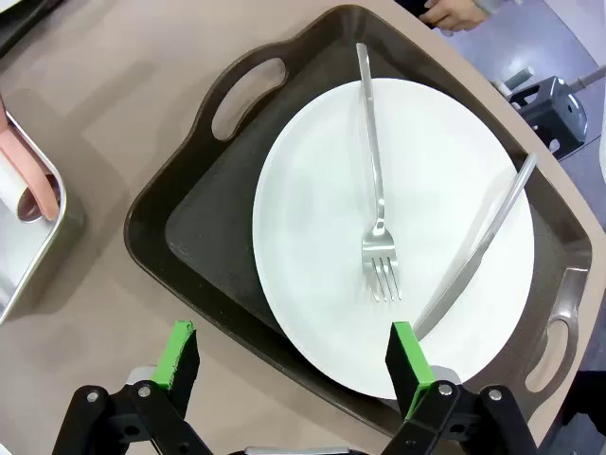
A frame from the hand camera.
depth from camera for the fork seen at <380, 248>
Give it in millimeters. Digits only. 251
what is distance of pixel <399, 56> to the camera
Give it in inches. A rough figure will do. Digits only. 11
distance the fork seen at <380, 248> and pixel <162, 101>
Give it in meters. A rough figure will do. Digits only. 0.20
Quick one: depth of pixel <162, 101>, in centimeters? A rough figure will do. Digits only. 24
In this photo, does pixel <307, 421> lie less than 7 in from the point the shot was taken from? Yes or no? No
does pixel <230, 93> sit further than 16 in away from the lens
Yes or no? No
